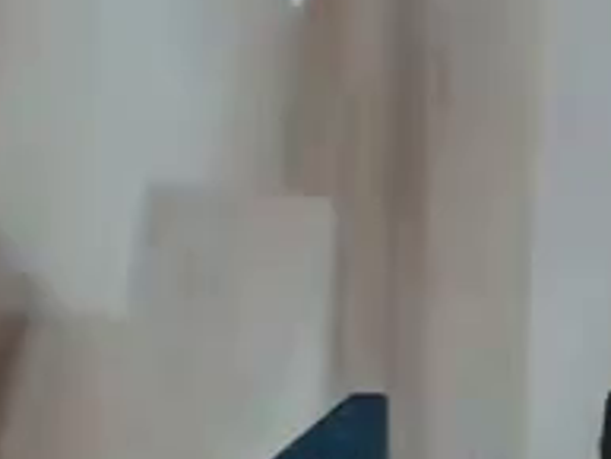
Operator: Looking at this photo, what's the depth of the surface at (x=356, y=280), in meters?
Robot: 0.229
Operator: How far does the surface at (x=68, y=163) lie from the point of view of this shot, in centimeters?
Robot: 24.4
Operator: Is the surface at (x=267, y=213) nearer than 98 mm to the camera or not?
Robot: no
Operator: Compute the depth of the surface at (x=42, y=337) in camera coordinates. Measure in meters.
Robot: 0.230
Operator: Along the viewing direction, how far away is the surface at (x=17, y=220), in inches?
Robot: 9.5
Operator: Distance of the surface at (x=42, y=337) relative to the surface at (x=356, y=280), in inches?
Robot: 2.7
